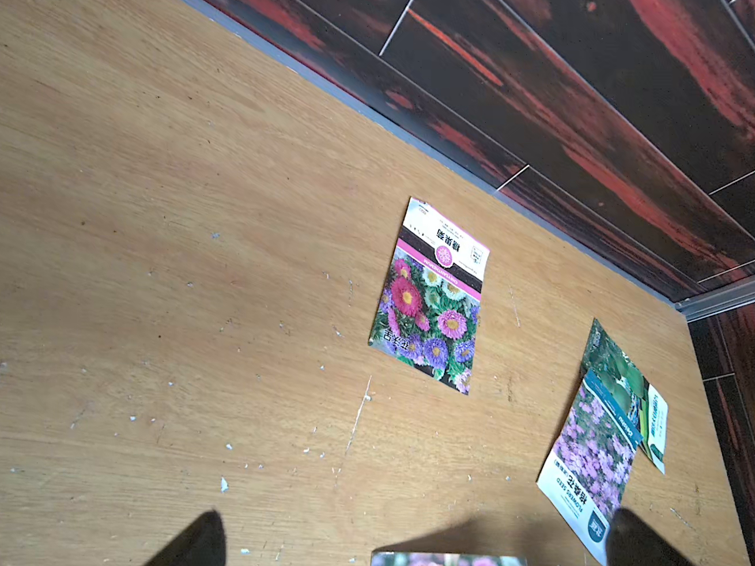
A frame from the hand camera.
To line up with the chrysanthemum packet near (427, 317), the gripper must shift right.
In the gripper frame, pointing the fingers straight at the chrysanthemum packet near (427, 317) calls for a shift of 1.9 centimetres to the right and 8.9 centimetres down.
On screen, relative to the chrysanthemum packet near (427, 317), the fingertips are lower.
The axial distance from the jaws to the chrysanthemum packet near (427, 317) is 27.1 centimetres.
